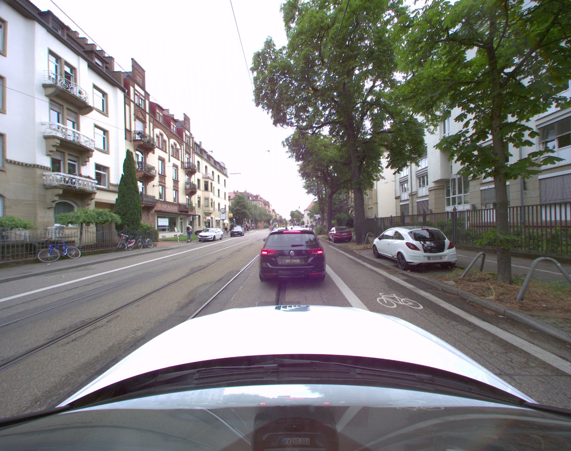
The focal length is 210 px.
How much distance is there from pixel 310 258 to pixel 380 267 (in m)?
4.02

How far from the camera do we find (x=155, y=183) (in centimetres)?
2759

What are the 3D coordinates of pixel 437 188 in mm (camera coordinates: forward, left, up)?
(21299, -14730, 3527)

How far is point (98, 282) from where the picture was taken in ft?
20.7

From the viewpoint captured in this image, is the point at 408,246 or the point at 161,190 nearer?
the point at 408,246

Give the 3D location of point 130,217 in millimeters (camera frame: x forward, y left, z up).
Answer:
(15816, 11742, 476)

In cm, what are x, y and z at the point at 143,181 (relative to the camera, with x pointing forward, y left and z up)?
(2559, 1746, 502)

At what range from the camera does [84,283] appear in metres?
6.24

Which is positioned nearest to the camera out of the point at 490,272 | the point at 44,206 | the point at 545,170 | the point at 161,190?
the point at 490,272

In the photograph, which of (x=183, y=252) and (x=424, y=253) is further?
(x=183, y=252)

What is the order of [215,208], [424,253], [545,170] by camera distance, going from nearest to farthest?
[424,253] → [545,170] → [215,208]

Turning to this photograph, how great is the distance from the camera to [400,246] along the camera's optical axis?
7469 mm

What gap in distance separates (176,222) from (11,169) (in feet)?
64.9

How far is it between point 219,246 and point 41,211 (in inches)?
468

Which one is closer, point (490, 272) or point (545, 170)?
point (490, 272)

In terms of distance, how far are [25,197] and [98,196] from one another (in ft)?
16.8

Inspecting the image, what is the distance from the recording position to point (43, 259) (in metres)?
9.73

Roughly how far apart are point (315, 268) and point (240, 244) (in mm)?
14232

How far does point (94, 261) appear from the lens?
400 inches

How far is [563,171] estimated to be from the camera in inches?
448

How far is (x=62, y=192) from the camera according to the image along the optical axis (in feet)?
50.1

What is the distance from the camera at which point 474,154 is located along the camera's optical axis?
515 centimetres

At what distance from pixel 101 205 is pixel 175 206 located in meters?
12.0
